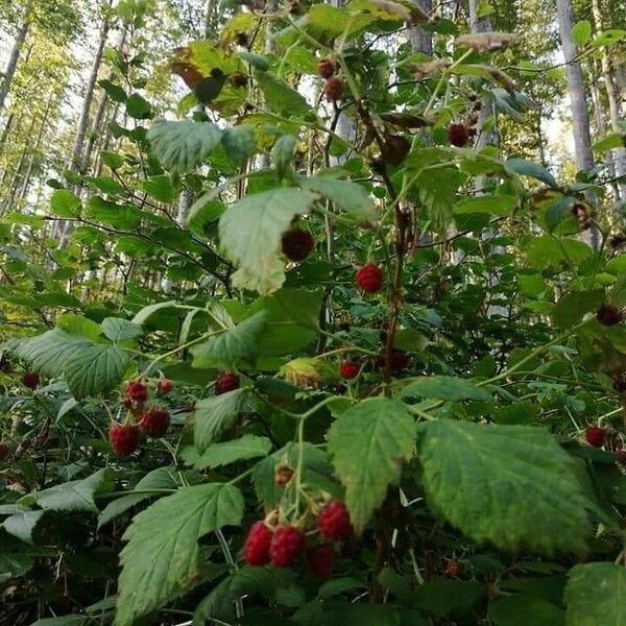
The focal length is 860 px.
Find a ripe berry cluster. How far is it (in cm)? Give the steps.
Pixel: (299, 542)
Opposite edges: (243, 554), (351, 530)
Apparent size = √((351 - 243)² + (554 - 530)²) = 111 px
Real size ≈ 4.1 cm
Depth = focal length × real size / apparent size = 860 × 4.1 / 111 = 31.8 cm
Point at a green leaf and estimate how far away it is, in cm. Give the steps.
Pixel: (503, 486)
Opposite edges: (419, 440), (588, 530)
Apparent size = √((588 - 419)² + (530 - 440)²) = 191 px
Real size ≈ 6.7 cm
Depth = focal length × real size / apparent size = 860 × 6.7 / 191 = 30.2 cm
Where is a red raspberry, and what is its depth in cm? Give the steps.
Pixel: (286, 546)
Opposite edges: (275, 567), (294, 527)
Apparent size = √((294 - 275)² + (567 - 527)²) = 44 px
Real size ≈ 1.6 cm
Depth = focal length × real size / apparent size = 860 × 1.6 / 44 = 31.3 cm
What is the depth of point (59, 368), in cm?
39.0
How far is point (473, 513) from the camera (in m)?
0.30
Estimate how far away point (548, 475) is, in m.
0.30
